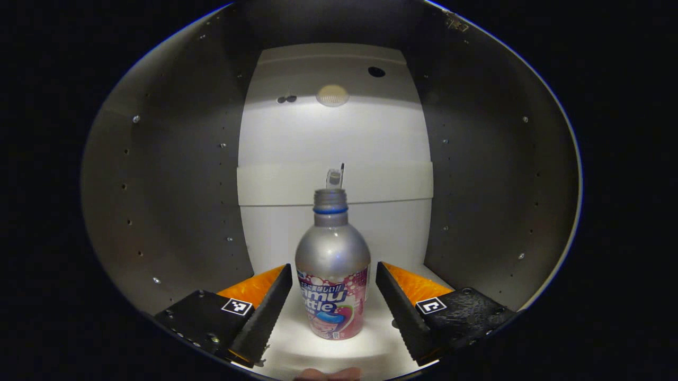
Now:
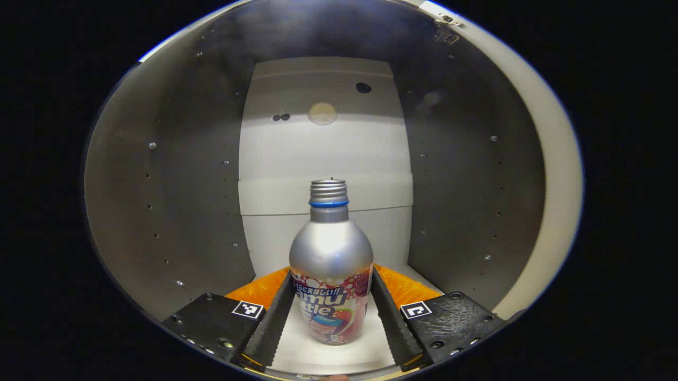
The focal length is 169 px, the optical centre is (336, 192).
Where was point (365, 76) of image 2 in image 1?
[377, 62]
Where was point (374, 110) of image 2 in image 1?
[388, 94]
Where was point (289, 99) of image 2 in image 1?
[296, 81]
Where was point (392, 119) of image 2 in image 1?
[408, 104]
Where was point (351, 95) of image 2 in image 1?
[364, 78]
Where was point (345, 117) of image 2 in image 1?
[357, 99]
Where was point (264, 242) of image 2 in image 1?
[264, 236]
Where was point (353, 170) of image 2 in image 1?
[366, 155]
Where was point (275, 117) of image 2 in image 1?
[280, 99]
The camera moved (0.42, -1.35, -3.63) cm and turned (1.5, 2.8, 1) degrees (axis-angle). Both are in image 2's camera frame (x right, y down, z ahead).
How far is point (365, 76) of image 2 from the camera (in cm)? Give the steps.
Same point in image 1: (377, 62)
Lens distortion: too large to triangulate
Depth by eye ≈ 30.7 cm
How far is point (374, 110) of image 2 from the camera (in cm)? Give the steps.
Same point in image 1: (388, 94)
Lens distortion: too large to triangulate
Depth by eye ≈ 30.5 cm
